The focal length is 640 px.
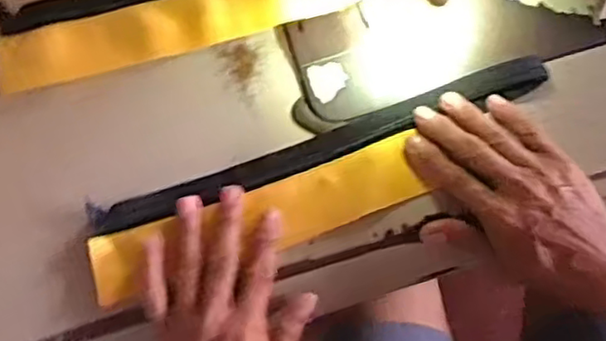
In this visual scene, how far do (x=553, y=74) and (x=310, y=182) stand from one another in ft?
0.649

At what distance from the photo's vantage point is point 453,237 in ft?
1.436

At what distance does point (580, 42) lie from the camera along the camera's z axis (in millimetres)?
474

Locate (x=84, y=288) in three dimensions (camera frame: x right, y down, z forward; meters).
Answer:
(-0.154, 0.084, 0.482)

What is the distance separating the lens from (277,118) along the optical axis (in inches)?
18.92

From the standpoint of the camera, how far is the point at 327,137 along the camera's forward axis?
474 mm

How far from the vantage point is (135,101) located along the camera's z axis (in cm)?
50.0

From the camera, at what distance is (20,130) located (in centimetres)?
50.6

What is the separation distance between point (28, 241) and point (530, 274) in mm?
354

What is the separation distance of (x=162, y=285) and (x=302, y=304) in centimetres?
9.5

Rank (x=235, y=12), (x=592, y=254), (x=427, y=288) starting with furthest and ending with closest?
(x=427, y=288) > (x=235, y=12) > (x=592, y=254)

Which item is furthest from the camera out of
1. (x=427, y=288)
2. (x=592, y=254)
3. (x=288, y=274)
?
(x=427, y=288)

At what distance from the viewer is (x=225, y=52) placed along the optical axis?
1.639ft

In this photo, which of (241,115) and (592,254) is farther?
(241,115)

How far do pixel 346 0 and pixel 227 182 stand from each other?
0.168m

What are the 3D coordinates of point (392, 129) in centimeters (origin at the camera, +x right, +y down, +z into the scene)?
(6.6, -3.0, 46.4)

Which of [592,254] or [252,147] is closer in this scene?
[592,254]

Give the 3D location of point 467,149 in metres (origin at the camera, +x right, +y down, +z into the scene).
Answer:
(0.116, -0.015, 0.438)

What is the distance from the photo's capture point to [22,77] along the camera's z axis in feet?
1.677

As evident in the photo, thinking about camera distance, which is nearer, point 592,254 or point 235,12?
point 592,254

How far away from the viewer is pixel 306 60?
491 millimetres

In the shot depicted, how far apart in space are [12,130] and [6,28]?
84mm

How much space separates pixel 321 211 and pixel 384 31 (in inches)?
5.82
